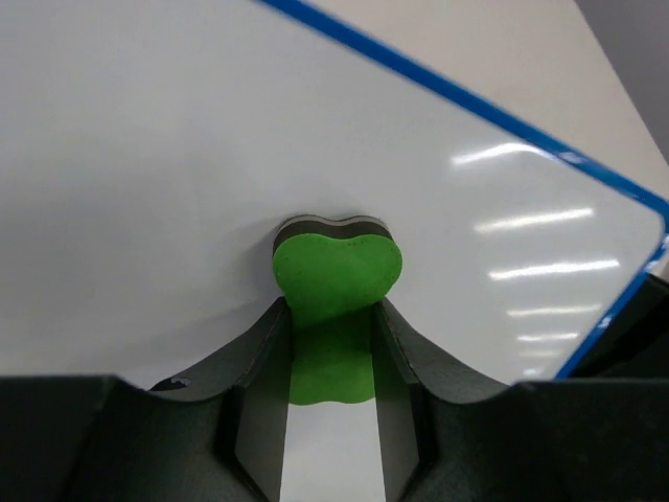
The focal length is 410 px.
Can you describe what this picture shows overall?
Two dark gripper fingers are closed around or reaching for a green object with a dark layer along its far edge, which looks like a whiteboard eraser. Behind it is a glossy white board with a blue border, and several bright streaks of light reflect off its surface.
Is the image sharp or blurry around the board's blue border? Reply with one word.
Blurry
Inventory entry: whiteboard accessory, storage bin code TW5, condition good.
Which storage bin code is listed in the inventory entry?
The listed storage bin code is TW5.
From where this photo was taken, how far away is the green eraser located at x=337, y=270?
Roughly 124 millimeters.
